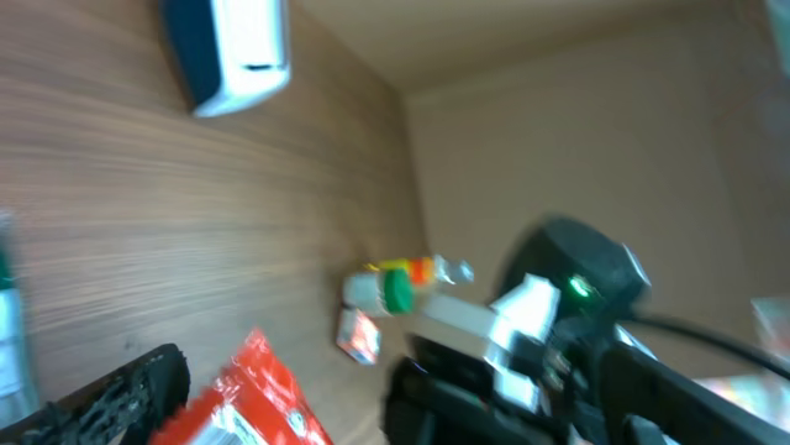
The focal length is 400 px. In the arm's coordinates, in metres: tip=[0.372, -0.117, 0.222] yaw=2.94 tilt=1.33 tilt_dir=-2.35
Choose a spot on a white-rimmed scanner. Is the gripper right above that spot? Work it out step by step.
White-rimmed scanner: pixel (226, 32)
Where the gripper would land: left of the image
Error right in the image ≈ 0.045 m
Error up in the image ≈ 0.274 m
Image right, in the arm's axes = (cos(yaw), sin(yaw)) = (cos(2.94), sin(2.94)) = (-0.980, 0.200)
Image up, in the arm's axes = (-sin(yaw), cos(yaw)) = (-0.200, -0.980)
Move = error right × image right + error up × image up = 0.045 × (-0.980, 0.200) + 0.274 × (-0.200, -0.980) = (-0.099, -0.260) m
Target = tip + move = (0.372, -0.117) + (-0.099, -0.260) = (0.273, -0.377) m
Distance to move = √((-0.099)² + (-0.260)²) = 0.278 m
Lined up (within 0.02 m)? 0.278 ≥ 0.02, so no
